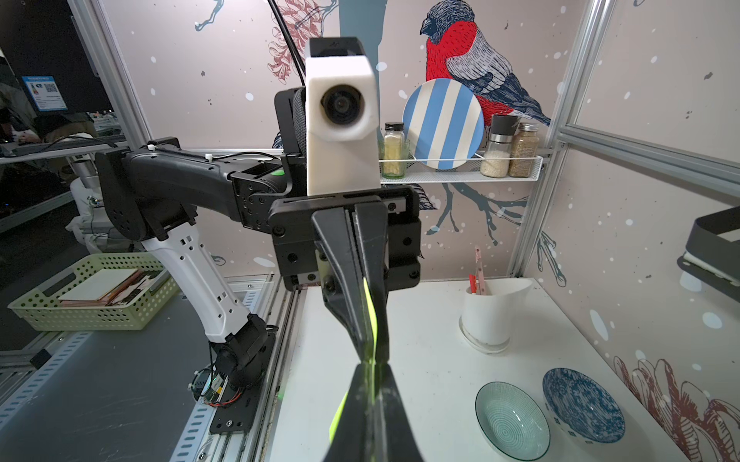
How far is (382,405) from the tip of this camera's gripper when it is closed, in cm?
2.4

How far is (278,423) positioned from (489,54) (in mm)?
850

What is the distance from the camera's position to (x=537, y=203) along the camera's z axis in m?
0.744

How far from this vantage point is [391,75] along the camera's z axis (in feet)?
1.993

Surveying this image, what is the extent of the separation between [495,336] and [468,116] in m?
0.482

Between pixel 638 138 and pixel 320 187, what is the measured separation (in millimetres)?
669

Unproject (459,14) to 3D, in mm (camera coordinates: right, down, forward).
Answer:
(191, -434, 565)

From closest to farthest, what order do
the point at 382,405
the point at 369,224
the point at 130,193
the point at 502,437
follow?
the point at 382,405 < the point at 369,224 < the point at 130,193 < the point at 502,437

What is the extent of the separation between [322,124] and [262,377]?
1.878ft

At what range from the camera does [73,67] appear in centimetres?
59.0

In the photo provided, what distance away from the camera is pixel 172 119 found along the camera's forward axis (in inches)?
23.88

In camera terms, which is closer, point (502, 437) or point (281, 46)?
point (502, 437)

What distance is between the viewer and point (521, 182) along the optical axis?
749 millimetres

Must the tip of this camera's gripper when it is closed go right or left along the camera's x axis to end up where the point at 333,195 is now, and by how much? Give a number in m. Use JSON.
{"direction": "left", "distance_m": 0.025}

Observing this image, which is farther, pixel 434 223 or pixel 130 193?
pixel 434 223

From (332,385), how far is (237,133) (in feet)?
1.909

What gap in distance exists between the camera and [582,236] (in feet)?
2.133

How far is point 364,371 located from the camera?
8.8 centimetres

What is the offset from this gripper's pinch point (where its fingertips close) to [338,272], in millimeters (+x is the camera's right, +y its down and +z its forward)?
(-17, -30, 35)

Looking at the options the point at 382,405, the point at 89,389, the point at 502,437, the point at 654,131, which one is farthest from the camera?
the point at 89,389

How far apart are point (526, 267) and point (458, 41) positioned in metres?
0.657

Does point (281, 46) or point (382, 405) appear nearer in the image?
point (382, 405)

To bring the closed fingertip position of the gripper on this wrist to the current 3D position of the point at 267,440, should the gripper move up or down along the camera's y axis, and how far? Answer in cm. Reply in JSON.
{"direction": "down", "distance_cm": 29.8}

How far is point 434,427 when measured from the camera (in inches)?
18.48

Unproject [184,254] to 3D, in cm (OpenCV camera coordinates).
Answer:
(-28.6, 3.7, 39.6)

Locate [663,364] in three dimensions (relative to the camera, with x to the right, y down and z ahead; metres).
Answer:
(0.550, 0.240, 0.488)

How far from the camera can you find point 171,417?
48.3 centimetres
